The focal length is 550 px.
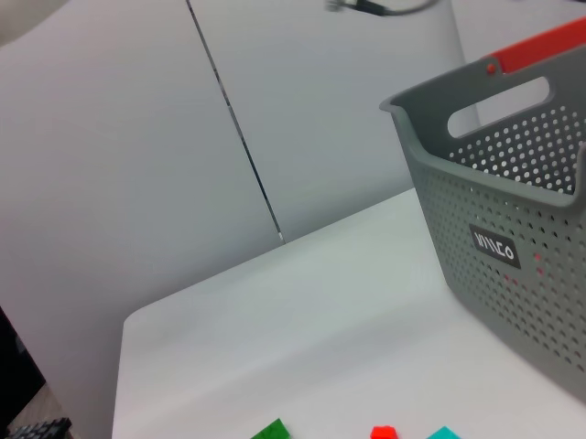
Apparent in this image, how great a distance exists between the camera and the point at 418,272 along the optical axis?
1.998ft

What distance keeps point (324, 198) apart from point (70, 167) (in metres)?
0.373

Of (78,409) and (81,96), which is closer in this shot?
(81,96)

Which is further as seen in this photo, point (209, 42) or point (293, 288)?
point (209, 42)

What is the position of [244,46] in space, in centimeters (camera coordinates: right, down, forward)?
(-7.6, -24.7, 78.1)

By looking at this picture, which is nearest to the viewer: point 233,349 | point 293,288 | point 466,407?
point 466,407

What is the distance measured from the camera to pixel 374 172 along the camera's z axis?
885 millimetres

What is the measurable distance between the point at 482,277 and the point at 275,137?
471 mm

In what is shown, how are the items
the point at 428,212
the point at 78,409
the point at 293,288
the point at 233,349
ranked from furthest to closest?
1. the point at 78,409
2. the point at 293,288
3. the point at 233,349
4. the point at 428,212

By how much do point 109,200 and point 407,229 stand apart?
0.418 m

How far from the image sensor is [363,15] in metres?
0.806

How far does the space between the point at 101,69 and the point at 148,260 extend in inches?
10.85

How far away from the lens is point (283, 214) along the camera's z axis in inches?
34.30

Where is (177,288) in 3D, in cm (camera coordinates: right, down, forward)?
(-18.7, 10.3, 85.0)

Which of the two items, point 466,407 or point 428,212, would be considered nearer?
point 466,407

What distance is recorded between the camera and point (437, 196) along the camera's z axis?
0.449 metres

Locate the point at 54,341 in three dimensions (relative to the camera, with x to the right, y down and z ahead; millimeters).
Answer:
(-360, 177, 825)

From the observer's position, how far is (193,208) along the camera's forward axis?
82.5 centimetres

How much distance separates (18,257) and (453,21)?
71.5 centimetres

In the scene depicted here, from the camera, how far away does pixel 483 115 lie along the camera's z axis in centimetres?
84.9

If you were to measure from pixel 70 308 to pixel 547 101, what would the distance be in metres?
0.683

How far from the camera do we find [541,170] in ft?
1.883

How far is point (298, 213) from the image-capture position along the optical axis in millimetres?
877
